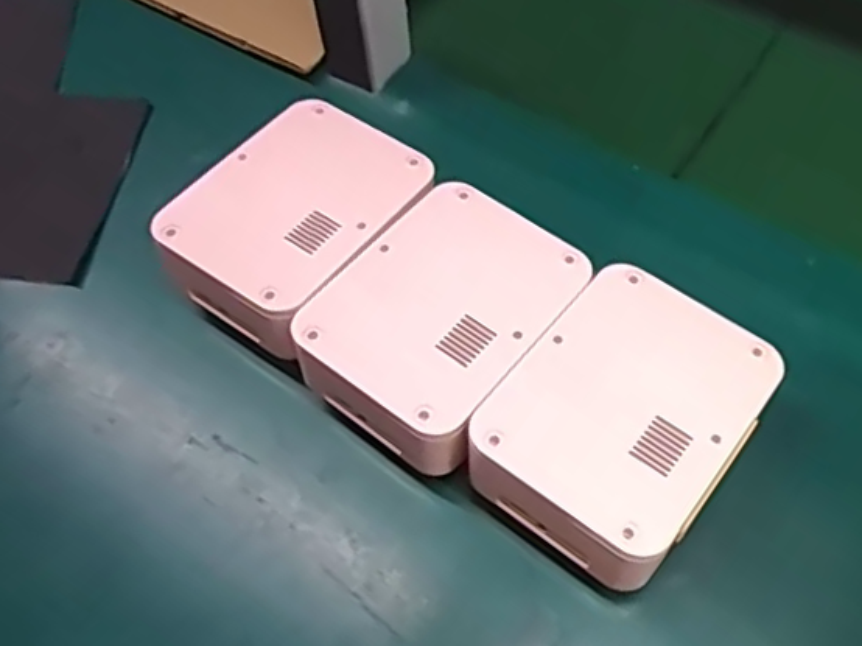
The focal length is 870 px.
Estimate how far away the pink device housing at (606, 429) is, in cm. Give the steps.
Endpoints: (705, 306), (536, 536)
Real span ≈ 13.3 cm
Apparent span = √((705 − 536)² + (536 − 306)²) = 285 px
Distance from the camera = focal length × real span / apparent span = 870 × 13.3 / 285 = 40.6 cm
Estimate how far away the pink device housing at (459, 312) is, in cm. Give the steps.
Endpoints: (505, 206), (352, 424)
Real span ≈ 13.4 cm
Apparent span = √((505 − 352)² + (424 − 206)²) = 266 px
Distance from the camera = focal length × real span / apparent span = 870 × 13.4 / 266 = 43.8 cm
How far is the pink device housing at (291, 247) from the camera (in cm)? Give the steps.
Endpoints: (356, 117), (207, 310)
Real span ≈ 13.2 cm
Apparent span = √((356 − 207)² + (310 − 117)²) = 244 px
Distance from the camera = focal length × real span / apparent span = 870 × 13.2 / 244 = 47.1 cm
